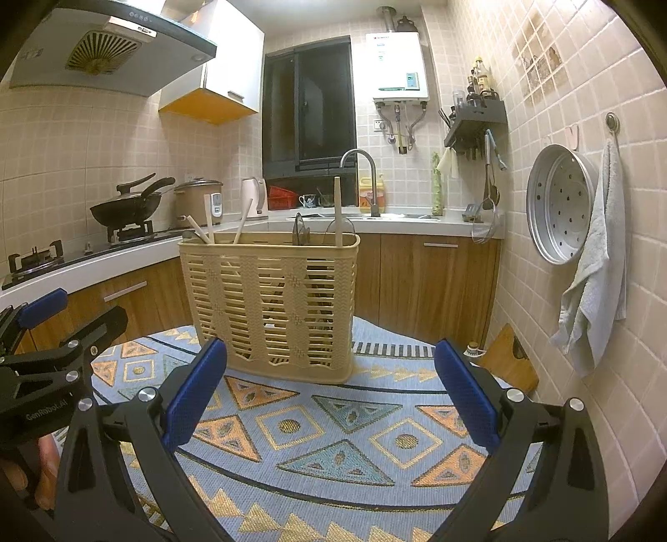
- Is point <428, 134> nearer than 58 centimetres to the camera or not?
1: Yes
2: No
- 2
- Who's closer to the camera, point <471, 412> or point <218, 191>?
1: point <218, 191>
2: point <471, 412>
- 2
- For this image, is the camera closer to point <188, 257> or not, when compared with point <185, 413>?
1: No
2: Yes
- 1
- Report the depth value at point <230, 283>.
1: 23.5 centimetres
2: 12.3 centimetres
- 1
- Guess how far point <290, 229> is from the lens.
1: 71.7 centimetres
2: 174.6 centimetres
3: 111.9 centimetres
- 3
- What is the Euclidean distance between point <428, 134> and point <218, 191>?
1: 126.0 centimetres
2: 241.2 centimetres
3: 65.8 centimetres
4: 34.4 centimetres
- 1
